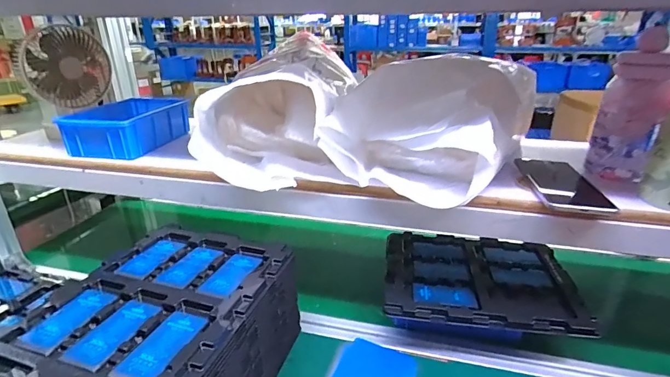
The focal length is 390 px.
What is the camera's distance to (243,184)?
51.8cm

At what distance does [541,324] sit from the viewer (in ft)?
1.682

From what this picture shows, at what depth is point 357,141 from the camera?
0.559m

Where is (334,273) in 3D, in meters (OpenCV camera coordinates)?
(-0.001, 0.185, 0.845)

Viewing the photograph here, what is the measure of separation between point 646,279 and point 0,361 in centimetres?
95.2

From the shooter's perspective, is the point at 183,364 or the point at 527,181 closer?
the point at 183,364

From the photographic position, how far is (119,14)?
3.037 feet

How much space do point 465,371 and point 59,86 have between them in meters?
0.825

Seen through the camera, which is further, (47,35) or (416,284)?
(47,35)

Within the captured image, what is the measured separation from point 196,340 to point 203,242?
0.194m

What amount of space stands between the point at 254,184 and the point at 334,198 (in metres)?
0.111

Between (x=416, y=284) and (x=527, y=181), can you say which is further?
(x=416, y=284)

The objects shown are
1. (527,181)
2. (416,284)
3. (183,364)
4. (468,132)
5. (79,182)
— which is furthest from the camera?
(79,182)

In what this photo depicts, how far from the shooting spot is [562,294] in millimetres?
566

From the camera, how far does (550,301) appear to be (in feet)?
1.861

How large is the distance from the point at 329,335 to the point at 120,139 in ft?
1.457

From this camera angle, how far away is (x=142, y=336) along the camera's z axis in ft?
1.271

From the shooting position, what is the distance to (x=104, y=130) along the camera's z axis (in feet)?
2.007

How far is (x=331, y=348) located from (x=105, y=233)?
858mm

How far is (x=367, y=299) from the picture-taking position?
81.7 centimetres

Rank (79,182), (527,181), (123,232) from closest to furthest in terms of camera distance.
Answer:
(527,181), (79,182), (123,232)

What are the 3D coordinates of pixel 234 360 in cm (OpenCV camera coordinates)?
(-10.6, 18.0, 40.9)

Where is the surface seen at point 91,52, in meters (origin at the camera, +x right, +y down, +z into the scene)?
(-0.463, -0.258, 0.739)
